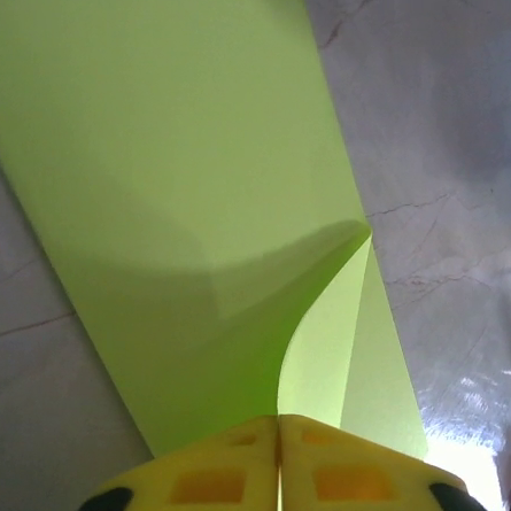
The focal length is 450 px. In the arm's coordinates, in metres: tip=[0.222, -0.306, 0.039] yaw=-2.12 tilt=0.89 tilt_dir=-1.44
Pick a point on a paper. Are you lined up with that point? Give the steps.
Paper: at (160, 126)
Spot straight below the gripper: (216, 419)
Gap right in the image ~ -0.017 m
Gap up in the image ~ 0.067 m
Image right, in the arm's axes = (cos(yaw), sin(yaw)) = (cos(-2.12), sin(-2.12)) = (-0.522, -0.853)
Image up, in the arm's axes = (-sin(yaw), cos(yaw)) = (0.853, -0.522)
Move = gap right * image right + gap up * image up = -0.017 * (-0.522, -0.853) + 0.067 * (0.853, -0.522) = (0.066, -0.020) m
Goal = tip + move = (0.222, -0.306) + (0.066, -0.020) = (0.288, -0.326) m
Distance to move = sqrt(0.066**2 + (-0.020)**2) = 0.069 m
Lined up (within 0.02 m)? 0.069 >= 0.02, so no
